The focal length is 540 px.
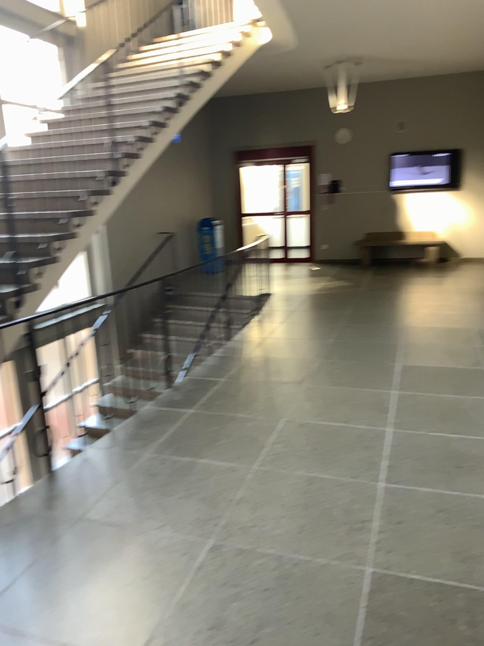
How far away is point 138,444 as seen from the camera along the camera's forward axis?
338 cm

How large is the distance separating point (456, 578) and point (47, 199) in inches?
160

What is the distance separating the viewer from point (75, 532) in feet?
8.23

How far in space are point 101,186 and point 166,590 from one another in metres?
3.58

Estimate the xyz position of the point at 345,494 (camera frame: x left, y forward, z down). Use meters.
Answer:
(-0.52, 2.72, 0.88)

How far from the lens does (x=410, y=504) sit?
8.54 feet

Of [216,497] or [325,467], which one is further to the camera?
[325,467]

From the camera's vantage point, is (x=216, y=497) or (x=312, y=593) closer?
(x=312, y=593)

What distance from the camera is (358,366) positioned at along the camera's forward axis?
4676 mm

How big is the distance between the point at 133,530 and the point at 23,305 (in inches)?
76.2

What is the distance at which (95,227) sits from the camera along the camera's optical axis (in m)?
4.71

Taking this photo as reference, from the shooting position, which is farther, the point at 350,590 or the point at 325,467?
the point at 325,467

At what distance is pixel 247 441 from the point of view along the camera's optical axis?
3354mm

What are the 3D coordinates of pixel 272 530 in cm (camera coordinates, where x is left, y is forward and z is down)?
(-13, 246, 96)

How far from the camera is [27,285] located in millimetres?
3807

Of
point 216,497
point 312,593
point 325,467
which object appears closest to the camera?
point 312,593

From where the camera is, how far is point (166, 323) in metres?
4.68

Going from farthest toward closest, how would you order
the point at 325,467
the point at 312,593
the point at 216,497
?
the point at 325,467 > the point at 216,497 > the point at 312,593

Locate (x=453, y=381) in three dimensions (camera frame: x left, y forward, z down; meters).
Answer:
(-1.65, 4.21, 0.47)

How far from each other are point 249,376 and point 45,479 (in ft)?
6.48

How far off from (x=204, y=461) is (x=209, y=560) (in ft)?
2.86

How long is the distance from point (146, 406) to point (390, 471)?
1828mm

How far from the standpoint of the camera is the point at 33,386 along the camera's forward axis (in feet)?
9.82
